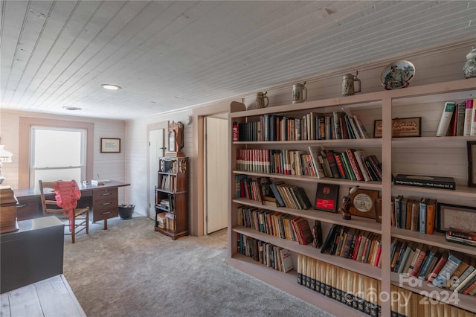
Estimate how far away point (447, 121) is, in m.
1.565
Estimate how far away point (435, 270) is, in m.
1.595
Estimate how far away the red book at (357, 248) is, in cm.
199.9
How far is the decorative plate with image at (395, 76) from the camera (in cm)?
171.9
